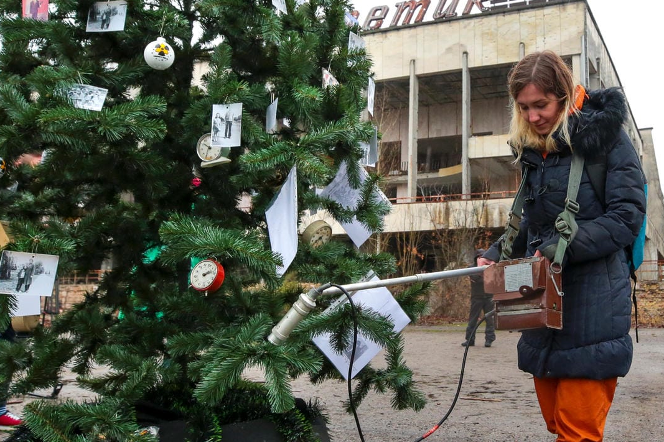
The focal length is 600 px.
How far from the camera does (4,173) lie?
237cm

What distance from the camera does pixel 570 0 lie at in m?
28.0

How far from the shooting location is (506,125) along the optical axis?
33.4m

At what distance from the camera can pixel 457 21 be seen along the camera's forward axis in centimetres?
3007

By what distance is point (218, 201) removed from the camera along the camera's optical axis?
8.16 feet

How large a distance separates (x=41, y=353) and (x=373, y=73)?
1830mm

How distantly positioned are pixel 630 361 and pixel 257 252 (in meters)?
1.29

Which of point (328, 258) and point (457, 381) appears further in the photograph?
point (457, 381)

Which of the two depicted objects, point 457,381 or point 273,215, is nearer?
point 273,215

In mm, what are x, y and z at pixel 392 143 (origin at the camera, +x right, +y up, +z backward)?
(2841, 3487, -27903)

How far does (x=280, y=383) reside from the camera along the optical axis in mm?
1815

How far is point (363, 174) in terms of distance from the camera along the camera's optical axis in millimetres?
2523

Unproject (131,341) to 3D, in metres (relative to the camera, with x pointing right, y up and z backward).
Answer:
(-0.75, -0.46, -2.28)

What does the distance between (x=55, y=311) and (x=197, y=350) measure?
0.88 metres

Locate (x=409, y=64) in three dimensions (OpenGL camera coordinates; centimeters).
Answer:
(391, 764, -3051)

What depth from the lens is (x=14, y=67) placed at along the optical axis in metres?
2.42

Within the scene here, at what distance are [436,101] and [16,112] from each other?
34.0m

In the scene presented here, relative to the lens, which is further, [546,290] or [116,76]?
[116,76]

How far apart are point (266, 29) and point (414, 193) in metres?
26.7

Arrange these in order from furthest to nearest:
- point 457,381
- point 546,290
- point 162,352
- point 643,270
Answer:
point 643,270
point 457,381
point 162,352
point 546,290

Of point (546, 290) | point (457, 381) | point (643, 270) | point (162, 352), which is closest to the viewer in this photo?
point (546, 290)

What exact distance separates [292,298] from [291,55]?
91cm

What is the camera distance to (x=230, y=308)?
230cm
